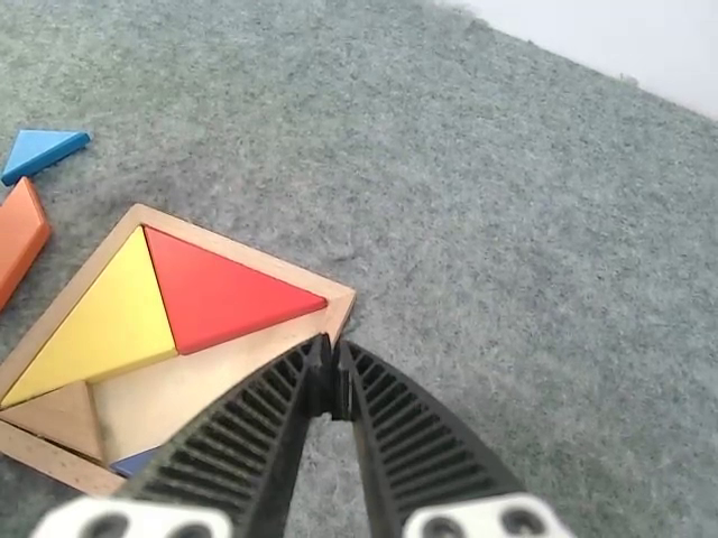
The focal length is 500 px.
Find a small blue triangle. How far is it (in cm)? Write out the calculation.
Location: (44, 151)
Opposite edges: (30, 130), (50, 166)
Span in the image = sqrt((50 - 30)^2 + (166 - 130)^2) = 41 px
Physical span ≈ 2.3 cm
Depth = focal length * physical span / span in the image = 500 * 2.3 / 41 = 28.0 cm
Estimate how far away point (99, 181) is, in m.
0.27
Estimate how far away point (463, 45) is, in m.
0.36
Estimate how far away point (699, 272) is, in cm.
28.2
